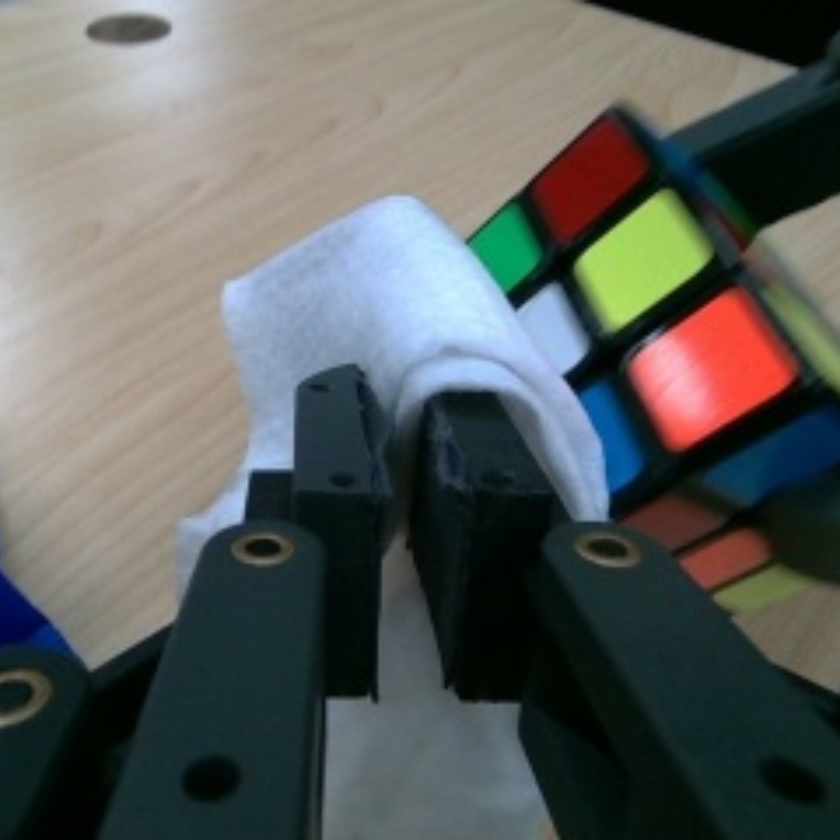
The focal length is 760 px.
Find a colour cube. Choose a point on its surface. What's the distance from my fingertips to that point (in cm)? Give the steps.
Where the fingertips would meet: pixel (378, 433), depth ~ 11.2 cm
Colour cube: pixel (614, 250), depth ~ 12.5 cm
Forward = object depth - fingertip depth = 12.5 - 11.2 = 1.3 cm
Right of the fingertips ~ 4.0 cm
Down from the fingertips ~ -3.0 cm
Distance = sqrt(forward**2 + right**2 + down**2) = sqrt(1.3**2 + 4.0**2 + (-3.0)**2) = 5.2 cm
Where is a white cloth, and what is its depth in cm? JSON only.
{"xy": [376, 299], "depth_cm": 10.9}
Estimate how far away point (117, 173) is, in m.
0.33
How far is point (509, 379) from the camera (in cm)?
9.2
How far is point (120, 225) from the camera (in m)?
0.30
